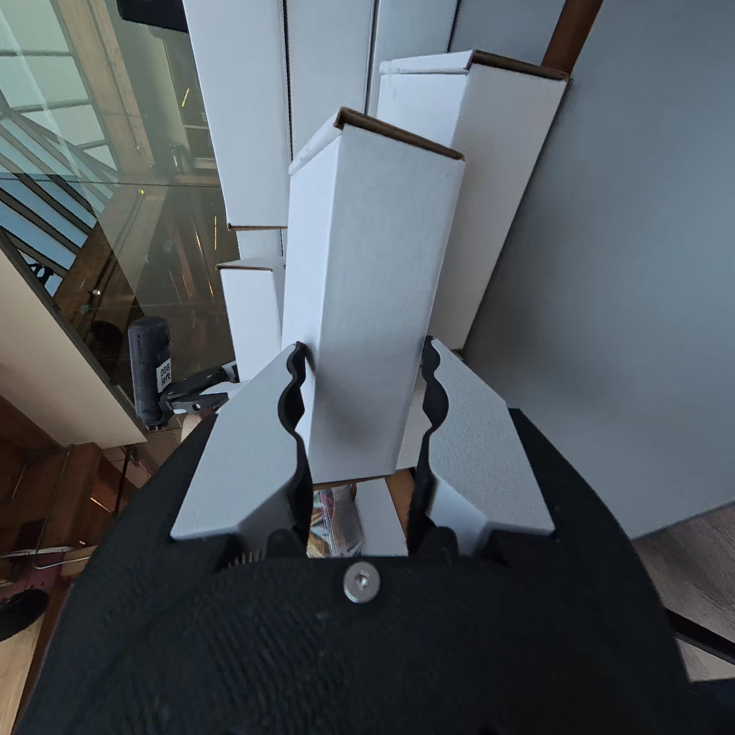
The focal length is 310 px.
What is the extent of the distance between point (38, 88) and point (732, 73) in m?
2.739

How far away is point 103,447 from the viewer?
12.011 ft

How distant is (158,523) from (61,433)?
460.8cm

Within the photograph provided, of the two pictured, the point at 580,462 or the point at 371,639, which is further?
the point at 580,462

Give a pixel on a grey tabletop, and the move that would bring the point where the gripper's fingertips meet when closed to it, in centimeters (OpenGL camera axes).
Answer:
[616,278], offset (10.7, 2.4, 2.3)

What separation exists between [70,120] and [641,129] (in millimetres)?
2716

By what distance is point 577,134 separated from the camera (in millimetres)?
137

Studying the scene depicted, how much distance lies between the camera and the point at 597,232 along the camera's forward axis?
0.135 metres

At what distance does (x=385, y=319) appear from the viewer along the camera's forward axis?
0.424ft

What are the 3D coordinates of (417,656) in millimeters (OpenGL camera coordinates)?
(7, -40, -43)

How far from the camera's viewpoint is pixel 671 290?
113mm

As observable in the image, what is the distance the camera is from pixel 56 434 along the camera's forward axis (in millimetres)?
3263

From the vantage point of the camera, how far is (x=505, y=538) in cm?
6.0

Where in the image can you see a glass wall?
(79, 159)

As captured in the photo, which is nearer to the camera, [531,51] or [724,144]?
[724,144]

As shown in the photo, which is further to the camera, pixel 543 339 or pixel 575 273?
pixel 543 339

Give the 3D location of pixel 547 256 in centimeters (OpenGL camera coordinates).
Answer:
(9.3, 5.7, -15.9)

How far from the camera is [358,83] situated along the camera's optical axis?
8.08 inches

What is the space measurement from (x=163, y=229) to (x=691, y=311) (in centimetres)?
283.4

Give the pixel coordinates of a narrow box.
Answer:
[246, 119]
